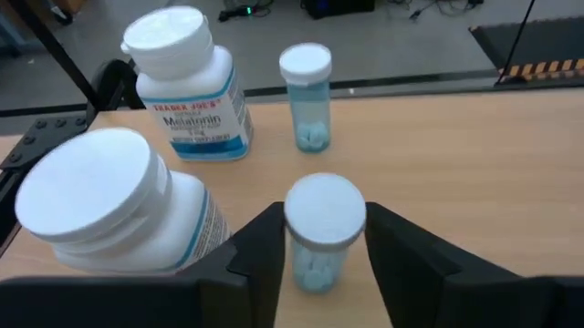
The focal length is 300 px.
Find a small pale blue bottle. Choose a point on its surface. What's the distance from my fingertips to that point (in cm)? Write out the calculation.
Where the fingertips would meet: at (321, 218), depth ≈ 11.0 cm
Small pale blue bottle: at (305, 59), depth ≈ 14.7 cm
Forward = object depth − fingertip depth = 14.7 − 11.0 = 3.7 cm
Right of the fingertips ≈ -0.5 cm
Down from the fingertips ≈ -7.3 cm
Total distance = √(forward² + right² + down²) = √(3.7² + (-0.5)² + (-7.3)²) = 8.2 cm
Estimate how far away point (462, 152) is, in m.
0.176
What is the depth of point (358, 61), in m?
1.698
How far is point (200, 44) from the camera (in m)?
0.139
